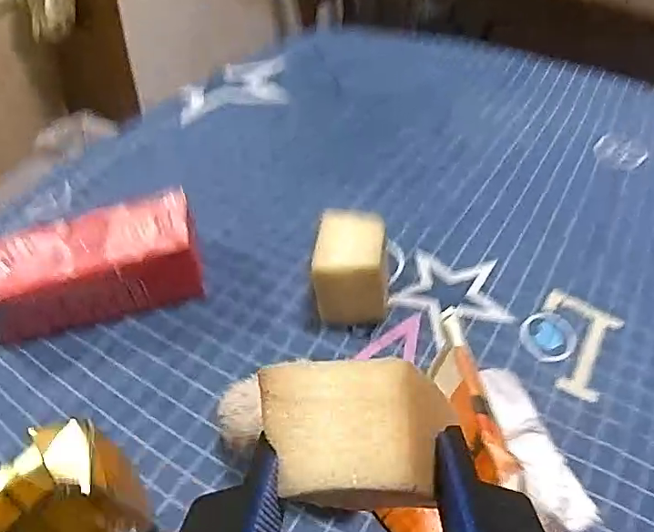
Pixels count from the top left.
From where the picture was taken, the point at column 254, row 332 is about 28.3 cm away.
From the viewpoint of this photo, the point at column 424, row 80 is 50.0 cm away.
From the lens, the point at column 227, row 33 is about 159.3 cm away.
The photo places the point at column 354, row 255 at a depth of 26.1 cm.
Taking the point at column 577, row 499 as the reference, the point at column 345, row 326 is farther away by 10.2 cm.
